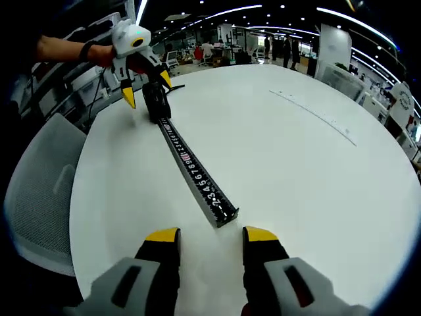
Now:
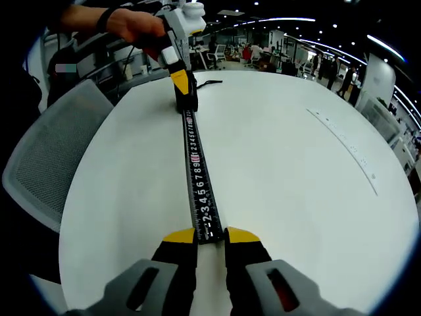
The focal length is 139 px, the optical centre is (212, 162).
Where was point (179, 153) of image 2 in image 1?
[167, 158]
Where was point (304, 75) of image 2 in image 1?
[259, 60]
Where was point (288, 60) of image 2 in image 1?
[240, 50]
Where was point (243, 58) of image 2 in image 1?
[195, 58]
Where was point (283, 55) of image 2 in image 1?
[234, 46]
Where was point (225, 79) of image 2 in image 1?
[186, 83]
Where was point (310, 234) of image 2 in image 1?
[307, 191]
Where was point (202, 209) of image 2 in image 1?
[208, 196]
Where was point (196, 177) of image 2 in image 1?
[192, 172]
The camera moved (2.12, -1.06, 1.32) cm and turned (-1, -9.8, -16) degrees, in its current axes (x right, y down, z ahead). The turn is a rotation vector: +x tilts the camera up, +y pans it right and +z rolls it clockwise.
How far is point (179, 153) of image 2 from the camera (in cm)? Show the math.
Same point in image 1: (167, 158)
Lens distortion: small
With the camera's turn undone = (167, 158) rotated by (1, 9.8, 16) degrees = (195, 147)
Shift in x = 195 − 179 = 16 px
Pixels from centre = 195 − 212 = -17 px
Depth = (focal length × move right − pixels from centre × move ahead) ÷ shift = (139 × 2.12 − (-17) × 1.32) ÷ 16 = (294.68 − (-22.44)) ÷ 16 = 317.12 ÷ 16 = 19.8 cm
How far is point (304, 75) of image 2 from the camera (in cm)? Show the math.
Same point in image 1: (259, 60)
Lens distortion: too large to triangulate
Depth by eye ≈ 345.8 cm
